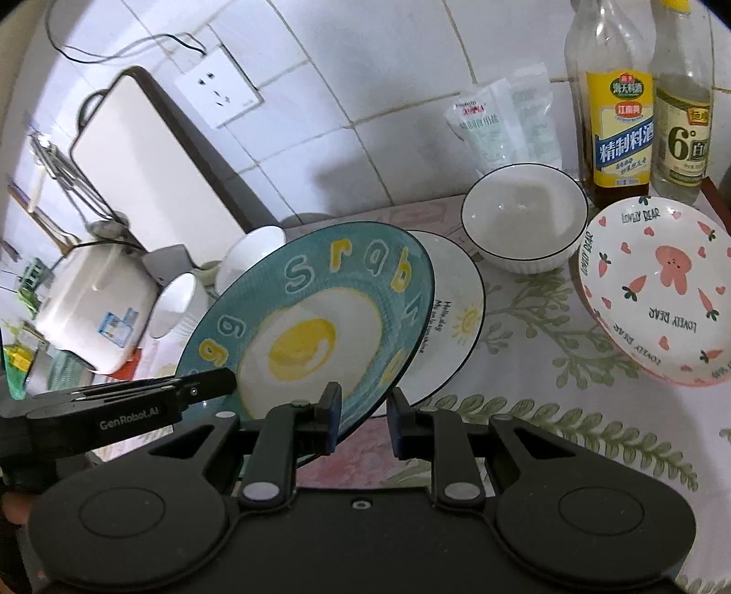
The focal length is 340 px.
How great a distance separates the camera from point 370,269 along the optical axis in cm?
21.5

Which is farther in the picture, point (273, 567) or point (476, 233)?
point (476, 233)

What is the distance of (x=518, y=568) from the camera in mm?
36

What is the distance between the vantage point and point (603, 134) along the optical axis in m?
0.221

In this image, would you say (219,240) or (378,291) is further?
(219,240)

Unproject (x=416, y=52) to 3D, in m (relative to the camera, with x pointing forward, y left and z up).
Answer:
(0.259, -0.057, 0.258)

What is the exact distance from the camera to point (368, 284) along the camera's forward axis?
0.693 feet

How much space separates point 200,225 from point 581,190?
0.505 metres

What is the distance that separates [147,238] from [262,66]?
39.9cm

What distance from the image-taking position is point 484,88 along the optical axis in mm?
261

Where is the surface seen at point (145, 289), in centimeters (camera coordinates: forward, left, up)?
(60.3, 44.7, 5.0)

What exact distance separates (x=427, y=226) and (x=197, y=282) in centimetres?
34.1

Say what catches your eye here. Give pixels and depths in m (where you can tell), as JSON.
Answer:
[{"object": "plastic bag", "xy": [503, 124], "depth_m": 0.277}, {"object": "pink-patterned bear plate", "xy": [658, 288]}, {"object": "upright board", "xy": [151, 156], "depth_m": 0.380}, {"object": "white rice cooker", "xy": [96, 306], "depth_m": 0.490}, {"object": "sun drawing", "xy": [467, 325], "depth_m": 0.272}]

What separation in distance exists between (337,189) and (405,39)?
0.232 m

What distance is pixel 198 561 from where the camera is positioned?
0.036 metres

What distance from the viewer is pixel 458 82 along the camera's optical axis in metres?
0.279

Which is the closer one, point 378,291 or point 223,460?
point 223,460

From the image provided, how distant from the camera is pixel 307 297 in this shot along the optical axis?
23.8 cm
